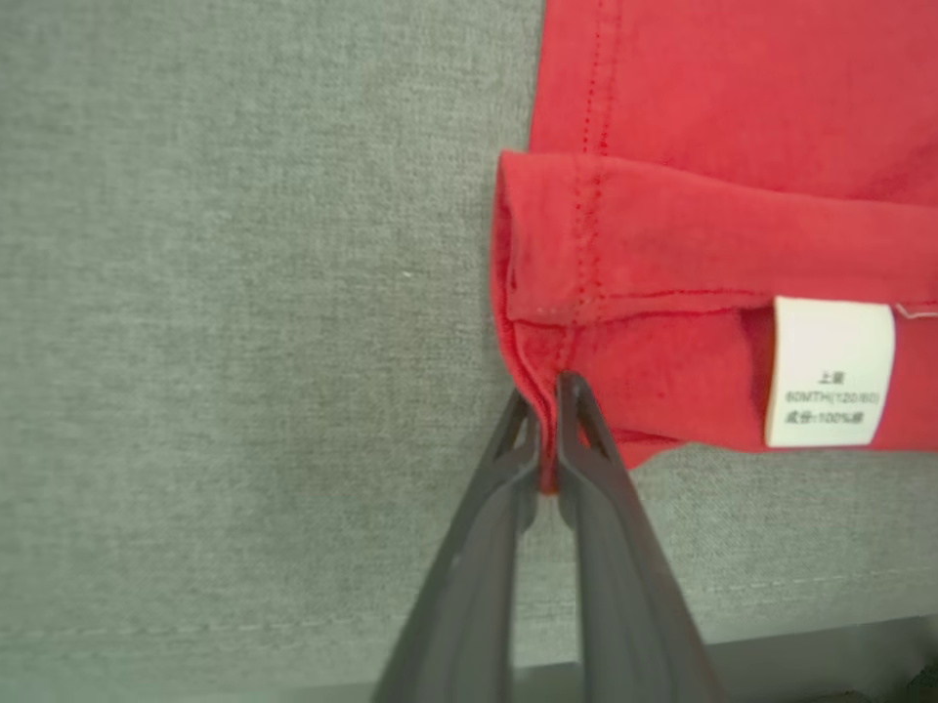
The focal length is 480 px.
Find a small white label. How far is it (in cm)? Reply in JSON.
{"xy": [832, 333], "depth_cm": 9.4}
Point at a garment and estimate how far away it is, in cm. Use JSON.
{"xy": [898, 152], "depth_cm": 11.2}
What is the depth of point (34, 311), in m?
0.082
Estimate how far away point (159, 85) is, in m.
0.088
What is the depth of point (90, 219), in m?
0.085
